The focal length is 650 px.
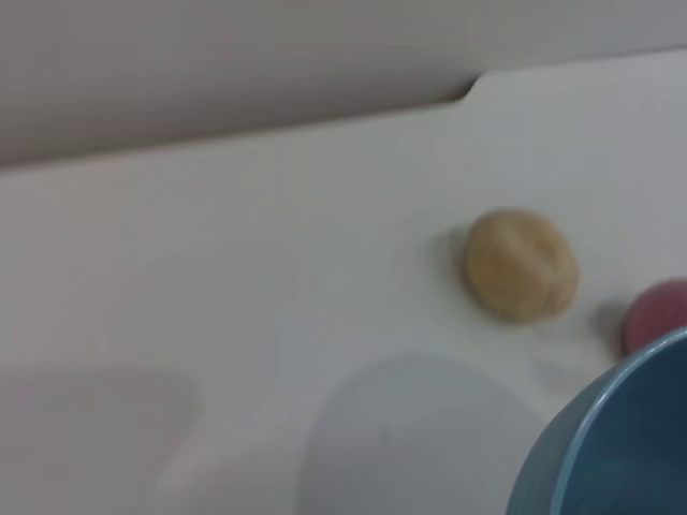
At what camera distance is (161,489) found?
0.26 meters

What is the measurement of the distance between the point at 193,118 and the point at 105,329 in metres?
0.14

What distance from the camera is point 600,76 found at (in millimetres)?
574

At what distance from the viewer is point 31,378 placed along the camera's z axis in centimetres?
26.7

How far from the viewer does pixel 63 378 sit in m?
0.27

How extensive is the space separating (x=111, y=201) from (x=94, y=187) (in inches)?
0.44

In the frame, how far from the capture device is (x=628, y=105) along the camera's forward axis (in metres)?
0.56

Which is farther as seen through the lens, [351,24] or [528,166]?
[528,166]

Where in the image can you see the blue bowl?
(607,430)

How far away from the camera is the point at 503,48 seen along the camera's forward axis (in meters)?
0.47

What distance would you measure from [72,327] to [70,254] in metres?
0.04

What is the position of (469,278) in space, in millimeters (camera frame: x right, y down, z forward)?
(74, 10, 364)

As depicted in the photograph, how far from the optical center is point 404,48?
0.41 meters

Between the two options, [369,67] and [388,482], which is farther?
[369,67]

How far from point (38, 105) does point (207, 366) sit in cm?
14.9

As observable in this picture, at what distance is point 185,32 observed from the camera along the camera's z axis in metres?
0.32

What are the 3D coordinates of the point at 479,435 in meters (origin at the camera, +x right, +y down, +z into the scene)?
(0.070, 0.086, 0.323)

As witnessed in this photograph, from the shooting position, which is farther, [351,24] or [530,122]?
[530,122]
